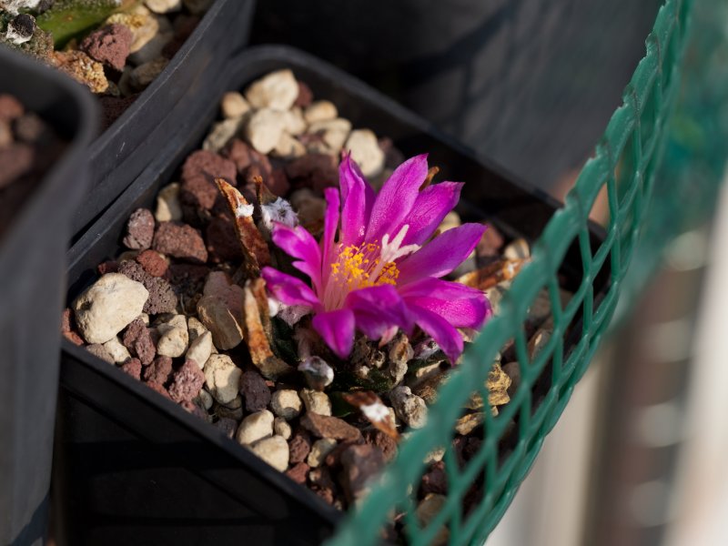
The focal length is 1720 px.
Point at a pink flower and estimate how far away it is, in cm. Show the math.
Pixel: (382, 262)
Edge pixels: (266, 267), (459, 264)
Span in pixels = sqrt((459 - 266)^2 + (267 - 264)^2) = 193 px
Real span: about 3.7 cm
Depth = focal length * real span / span in pixels = 1720 * 3.7 / 193 = 33.0 cm
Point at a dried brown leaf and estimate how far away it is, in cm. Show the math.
Pixel: (260, 339)
Edge pixels: (246, 284), (274, 379)
Span in pixels = sqrt((274 - 246)^2 + (379 - 284)^2) = 99 px
Real span: about 1.9 cm
Depth = focal length * real span / span in pixels = 1720 * 1.9 / 99 = 33.0 cm
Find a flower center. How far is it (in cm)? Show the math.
Pixel: (364, 267)
Edge pixels: (322, 298), (409, 227)
Span in pixels = sqrt((409 - 322)^2 + (298 - 227)^2) = 112 px
Real span: about 2.1 cm
Depth = focal length * real span / span in pixels = 1720 * 2.1 / 112 = 32.2 cm
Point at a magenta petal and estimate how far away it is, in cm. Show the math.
Pixel: (329, 228)
Edge pixels: (325, 283), (333, 187)
Span in pixels = sqrt((333 - 325)^2 + (283 - 187)^2) = 96 px
Real span: about 1.8 cm
Depth = focal length * real span / span in pixels = 1720 * 1.8 / 96 = 32.2 cm
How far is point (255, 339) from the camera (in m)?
0.32
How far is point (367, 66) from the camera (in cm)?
43.0
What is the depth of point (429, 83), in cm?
42.8
